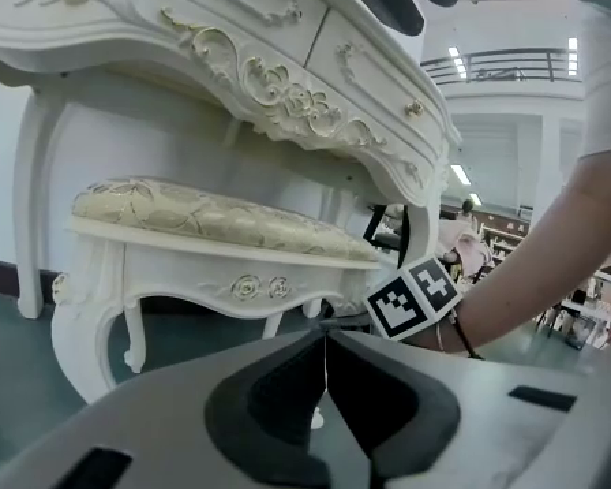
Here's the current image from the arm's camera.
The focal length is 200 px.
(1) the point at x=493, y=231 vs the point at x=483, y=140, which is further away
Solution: The point at x=493, y=231.
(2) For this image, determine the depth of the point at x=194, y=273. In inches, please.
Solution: ~7 inches.
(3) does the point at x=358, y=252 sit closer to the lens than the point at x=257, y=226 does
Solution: No.
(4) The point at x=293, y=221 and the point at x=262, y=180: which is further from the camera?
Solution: The point at x=262, y=180.
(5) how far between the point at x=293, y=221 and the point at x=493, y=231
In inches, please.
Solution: ~279 inches.
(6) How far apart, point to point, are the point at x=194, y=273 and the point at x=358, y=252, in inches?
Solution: ~8 inches.
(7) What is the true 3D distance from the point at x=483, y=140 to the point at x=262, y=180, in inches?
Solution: ~148 inches.
